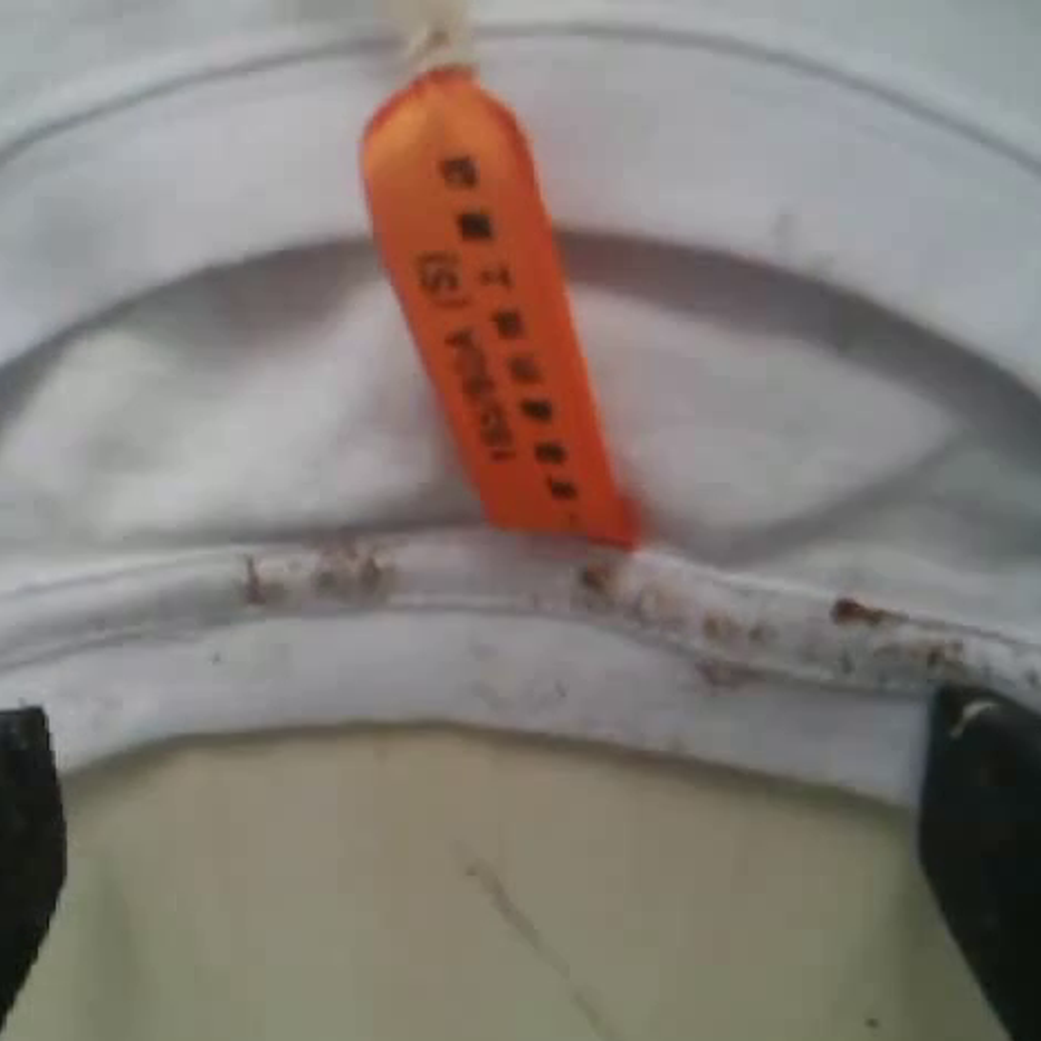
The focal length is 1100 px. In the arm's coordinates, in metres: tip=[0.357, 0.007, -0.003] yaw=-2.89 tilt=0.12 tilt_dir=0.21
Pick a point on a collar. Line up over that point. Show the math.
Collar: pixel (436, 646)
Where the gripper would land: (502, 713)
Error right in the picture ≈ -0.008 m
Error up in the picture ≈ 0.009 m
Picture right, in the arm's axes = (cos(yaw), sin(yaw)) = (cos(-2.89), sin(-2.89)) = (-0.969, -0.249)
Picture up, in the arm's axes = (-sin(yaw), cos(yaw)) = (0.249, -0.969)
Move = error right × picture right + error up × picture up = -0.008 × (-0.969, -0.249) + 0.009 × (0.249, -0.969) = (0.010, -0.007) m
Target = tip + move = (0.357, 0.007) + (0.010, -0.007) = (0.367, 0.000) m
Length of the move = √(0.010² + (-0.007)²) = 0.012 m
Lined up to begin with (within 0.02 m)? 0.012 < 0.02, so yes
